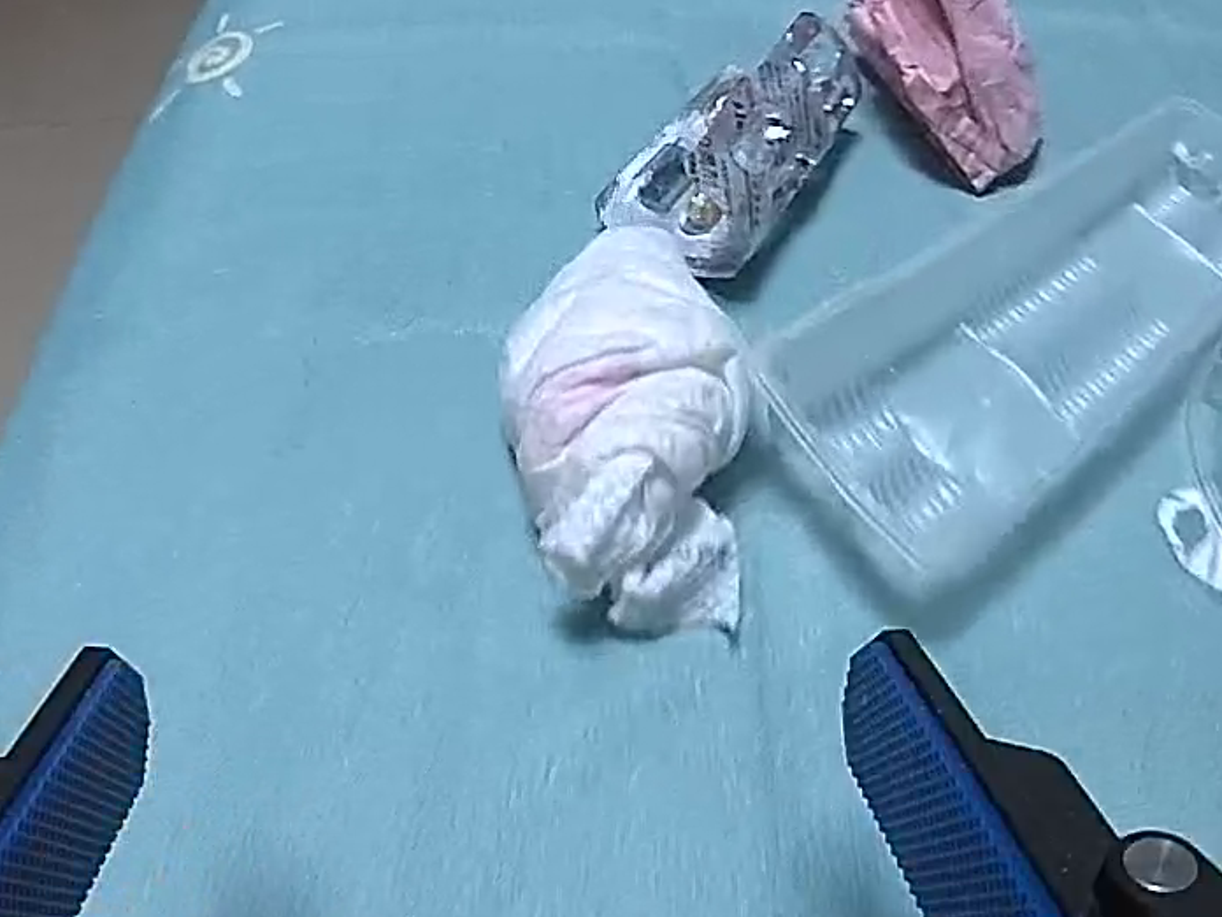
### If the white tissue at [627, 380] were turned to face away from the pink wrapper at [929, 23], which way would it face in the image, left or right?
Left

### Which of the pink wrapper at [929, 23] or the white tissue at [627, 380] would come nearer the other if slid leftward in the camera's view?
The pink wrapper

